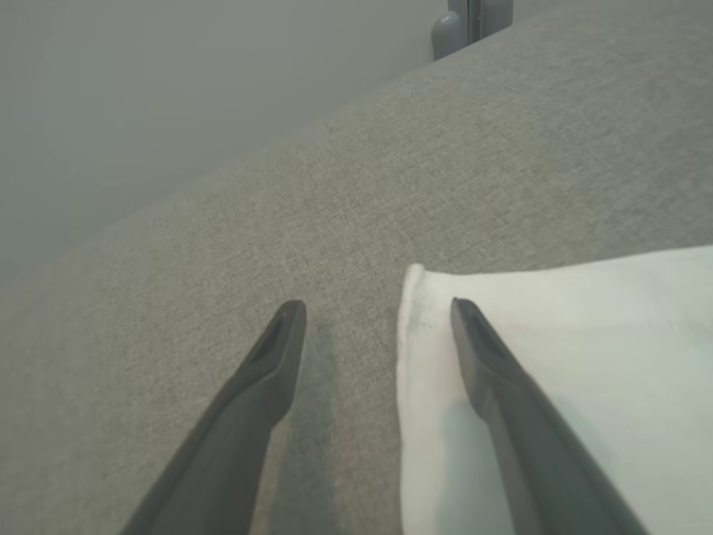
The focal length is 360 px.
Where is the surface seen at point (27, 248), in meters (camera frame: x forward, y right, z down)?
(0.423, -0.369, -0.021)

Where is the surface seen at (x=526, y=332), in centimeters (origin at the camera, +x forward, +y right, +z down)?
(9.9, 4.9, 1.9)

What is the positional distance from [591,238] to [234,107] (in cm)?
40.1

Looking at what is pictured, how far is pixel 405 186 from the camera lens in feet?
0.455

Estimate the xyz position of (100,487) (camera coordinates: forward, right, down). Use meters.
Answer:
(0.110, -0.078, 0.067)

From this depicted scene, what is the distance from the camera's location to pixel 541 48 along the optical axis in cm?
16.6

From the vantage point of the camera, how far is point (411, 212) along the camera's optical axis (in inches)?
5.15

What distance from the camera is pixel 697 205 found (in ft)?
0.333

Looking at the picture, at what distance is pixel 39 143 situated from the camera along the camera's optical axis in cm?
35.9

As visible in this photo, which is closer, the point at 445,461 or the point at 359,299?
the point at 445,461

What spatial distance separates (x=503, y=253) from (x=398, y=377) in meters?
0.051

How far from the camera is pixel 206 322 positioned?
0.429ft

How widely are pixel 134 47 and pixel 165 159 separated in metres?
0.112

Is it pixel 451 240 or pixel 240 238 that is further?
pixel 240 238

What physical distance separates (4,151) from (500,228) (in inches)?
17.82

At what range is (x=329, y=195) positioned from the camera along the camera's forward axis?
14.8 cm

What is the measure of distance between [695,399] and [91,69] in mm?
457

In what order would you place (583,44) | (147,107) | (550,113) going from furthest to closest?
1. (147,107)
2. (583,44)
3. (550,113)

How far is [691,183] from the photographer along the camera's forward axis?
106 millimetres

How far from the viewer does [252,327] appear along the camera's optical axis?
0.124m

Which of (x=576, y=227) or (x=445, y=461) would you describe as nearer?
(x=445, y=461)

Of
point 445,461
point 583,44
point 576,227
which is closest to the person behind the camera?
point 445,461

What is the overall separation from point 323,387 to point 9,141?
421mm
